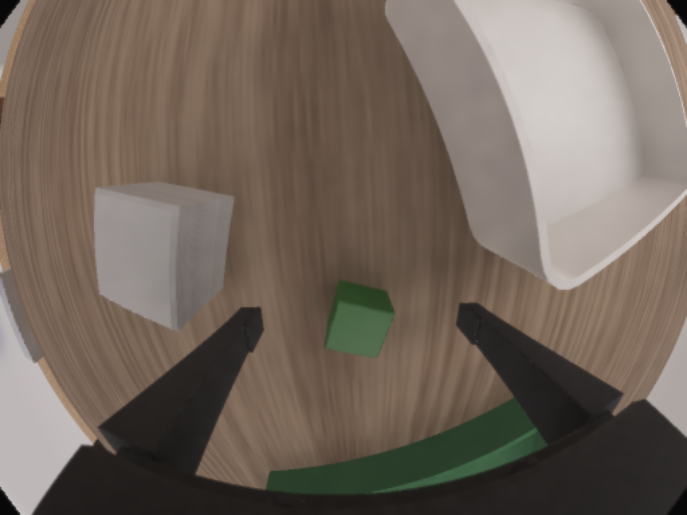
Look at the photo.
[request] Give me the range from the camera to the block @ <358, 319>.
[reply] roughly 3.6 inches
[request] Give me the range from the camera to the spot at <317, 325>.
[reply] roughly 4.5 inches
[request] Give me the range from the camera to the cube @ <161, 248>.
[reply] roughly 2.4 inches
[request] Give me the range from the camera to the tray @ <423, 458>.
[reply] roughly 5.1 inches
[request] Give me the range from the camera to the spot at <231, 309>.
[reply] roughly 4.5 inches
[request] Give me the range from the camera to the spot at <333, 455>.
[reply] roughly 5.8 inches
